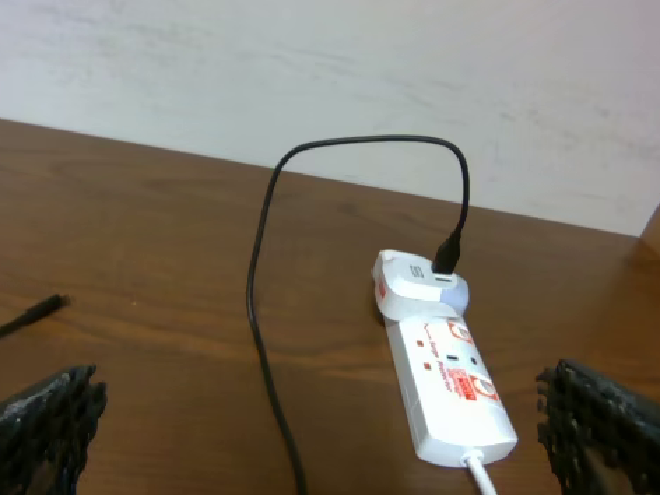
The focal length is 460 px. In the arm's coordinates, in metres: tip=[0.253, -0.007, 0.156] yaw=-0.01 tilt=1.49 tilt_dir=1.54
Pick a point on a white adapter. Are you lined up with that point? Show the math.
White adapter: pixel (459, 422)
Spot straight below the gripper: below the picture
Error right in the picture ≈ 0.120 m
Error up in the picture ≈ 0.127 m
Picture right, in the arm's axes = (cos(yaw), sin(yaw)) = (cos(-0.01), sin(-0.01)) = (1.000, -0.010)
Picture up, in the arm's axes = (-sin(yaw), cos(yaw)) = (0.010, 1.000)
Move = error right * picture right + error up * picture up = 0.120 * (1.000, -0.010) + 0.127 * (0.010, 1.000) = (0.121, 0.126) m
Target = tip + move = (0.253, -0.007) + (0.121, 0.126) = (0.374, 0.119) m
Length of the move = sqrt(0.121^2 + 0.126^2) = 0.175 m
Lined up (within 0.02 m)? 0.175 >= 0.02, so no
